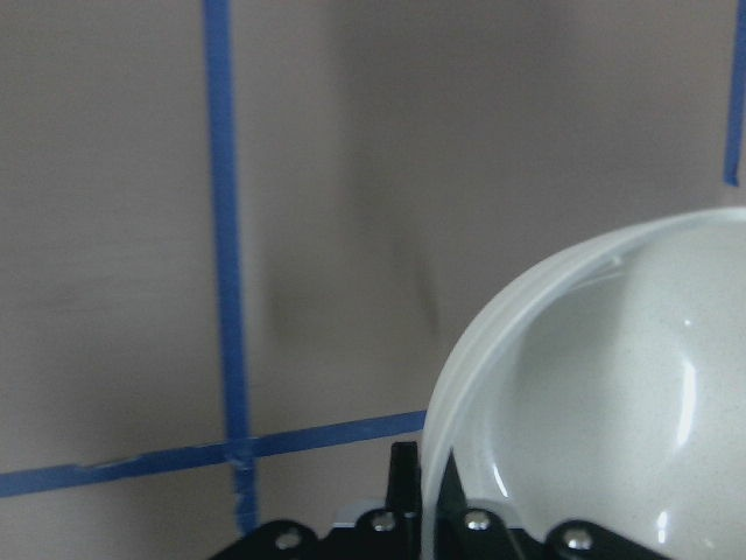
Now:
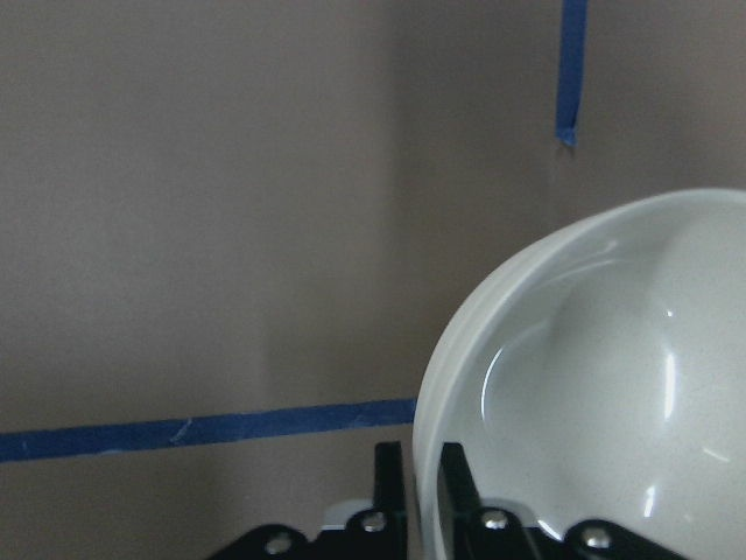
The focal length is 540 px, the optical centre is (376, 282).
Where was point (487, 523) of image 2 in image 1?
on the gripper
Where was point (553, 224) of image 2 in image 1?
out of view
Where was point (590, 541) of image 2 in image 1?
on the gripper
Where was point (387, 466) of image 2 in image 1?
on the gripper
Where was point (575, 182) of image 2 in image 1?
out of view
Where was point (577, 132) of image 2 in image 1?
out of view
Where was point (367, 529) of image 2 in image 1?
on the gripper
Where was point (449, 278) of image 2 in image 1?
hidden
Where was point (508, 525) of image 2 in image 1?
on the gripper
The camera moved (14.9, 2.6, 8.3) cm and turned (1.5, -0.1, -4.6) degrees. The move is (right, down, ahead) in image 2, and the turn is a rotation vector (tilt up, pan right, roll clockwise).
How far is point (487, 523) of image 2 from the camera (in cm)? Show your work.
Same point in image 1: it moves with the camera, so can't triangulate
Estimated depth ≈ 11.1 cm
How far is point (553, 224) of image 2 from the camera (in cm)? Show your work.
Same point in image 1: out of view, so can't triangulate
Estimated depth ≈ 20.4 cm
